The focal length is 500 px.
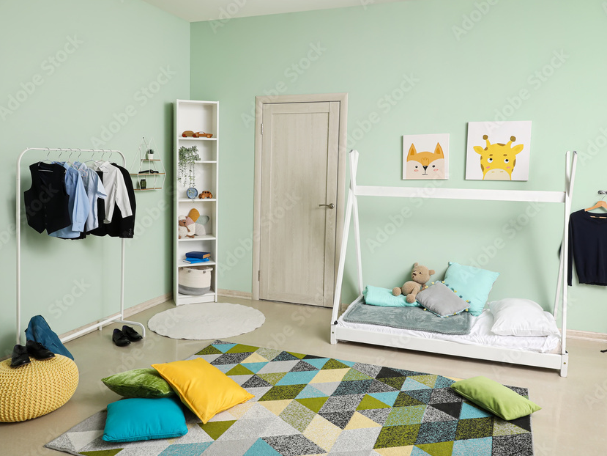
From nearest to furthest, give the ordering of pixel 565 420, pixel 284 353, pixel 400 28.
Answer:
pixel 565 420 < pixel 284 353 < pixel 400 28

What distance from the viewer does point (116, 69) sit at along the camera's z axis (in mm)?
4175

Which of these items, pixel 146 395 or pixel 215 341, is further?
pixel 215 341

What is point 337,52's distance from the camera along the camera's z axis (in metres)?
4.53

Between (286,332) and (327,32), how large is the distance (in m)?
2.70

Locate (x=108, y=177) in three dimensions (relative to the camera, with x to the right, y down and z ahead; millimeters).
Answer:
(-1404, -366, 3649)

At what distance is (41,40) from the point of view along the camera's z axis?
3468mm

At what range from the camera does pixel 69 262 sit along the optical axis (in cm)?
384

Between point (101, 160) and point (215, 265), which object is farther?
point (215, 265)

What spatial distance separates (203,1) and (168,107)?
1021 millimetres

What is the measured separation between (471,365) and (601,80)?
2.41 metres

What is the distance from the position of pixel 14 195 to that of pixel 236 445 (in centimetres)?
221

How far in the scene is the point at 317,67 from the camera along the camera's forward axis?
15.1 feet

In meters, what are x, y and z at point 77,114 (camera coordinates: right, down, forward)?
(-1.69, -0.85, 3.80)

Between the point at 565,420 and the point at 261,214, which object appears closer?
the point at 565,420

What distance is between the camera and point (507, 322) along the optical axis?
11.3 feet

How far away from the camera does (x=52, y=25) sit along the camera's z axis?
140 inches

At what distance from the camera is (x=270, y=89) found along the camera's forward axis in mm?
4812

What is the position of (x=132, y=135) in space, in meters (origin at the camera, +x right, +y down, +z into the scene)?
(-1.49, -0.80, 4.42)

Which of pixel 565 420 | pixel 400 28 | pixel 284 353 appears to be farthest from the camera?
pixel 400 28

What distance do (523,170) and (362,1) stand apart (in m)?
2.00

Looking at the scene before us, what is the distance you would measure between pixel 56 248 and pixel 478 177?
3.35 m

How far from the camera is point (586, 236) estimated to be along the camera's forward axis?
385 cm
